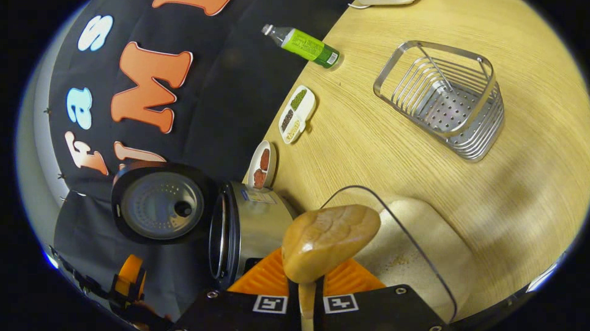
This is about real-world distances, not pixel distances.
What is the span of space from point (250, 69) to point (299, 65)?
0.172 meters

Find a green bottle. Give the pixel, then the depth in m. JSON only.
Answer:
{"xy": [304, 46], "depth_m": 0.342}

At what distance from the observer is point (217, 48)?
486 mm

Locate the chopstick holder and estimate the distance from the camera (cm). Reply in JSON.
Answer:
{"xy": [442, 96], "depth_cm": 17.3}

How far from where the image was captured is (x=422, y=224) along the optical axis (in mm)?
161

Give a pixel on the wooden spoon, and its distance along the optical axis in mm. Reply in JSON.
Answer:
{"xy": [330, 240], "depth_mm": 80}

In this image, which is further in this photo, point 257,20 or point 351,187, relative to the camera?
point 257,20

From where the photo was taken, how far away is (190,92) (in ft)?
1.872

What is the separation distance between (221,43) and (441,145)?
65.1 centimetres

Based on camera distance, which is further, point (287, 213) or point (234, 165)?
point (234, 165)

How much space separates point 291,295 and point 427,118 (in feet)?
0.801

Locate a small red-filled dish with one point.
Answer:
(262, 163)

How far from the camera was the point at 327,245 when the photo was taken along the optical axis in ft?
0.260

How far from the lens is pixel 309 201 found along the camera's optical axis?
386mm

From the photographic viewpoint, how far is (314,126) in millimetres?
443

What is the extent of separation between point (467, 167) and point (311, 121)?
1.191 feet

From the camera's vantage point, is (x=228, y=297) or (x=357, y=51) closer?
(x=228, y=297)

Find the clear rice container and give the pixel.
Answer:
(400, 237)

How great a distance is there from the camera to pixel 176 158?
742 millimetres

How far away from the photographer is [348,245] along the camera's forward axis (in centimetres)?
8.0

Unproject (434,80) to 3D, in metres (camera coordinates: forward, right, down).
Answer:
(0.183, 0.181, -0.123)

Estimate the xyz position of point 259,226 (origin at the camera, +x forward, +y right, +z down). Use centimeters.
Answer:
(26.6, -5.1, 10.0)
